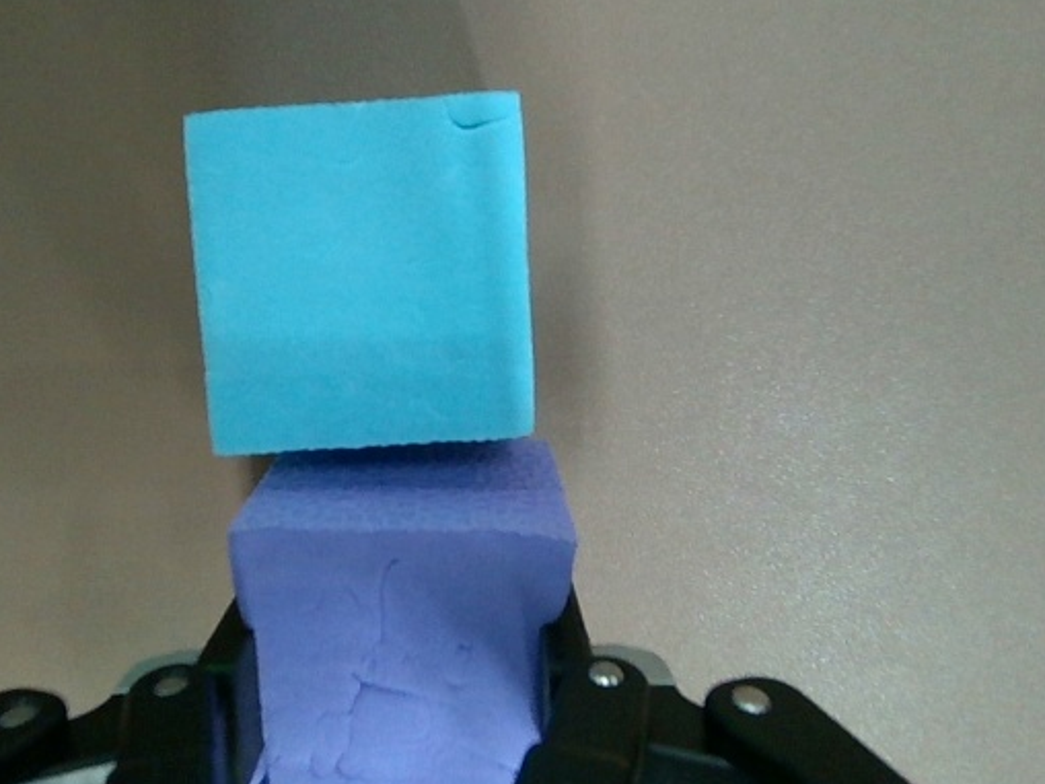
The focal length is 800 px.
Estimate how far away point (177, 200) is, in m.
0.205
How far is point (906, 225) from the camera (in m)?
0.185
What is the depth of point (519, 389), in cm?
13.9
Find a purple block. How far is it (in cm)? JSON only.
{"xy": [400, 595], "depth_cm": 12.9}
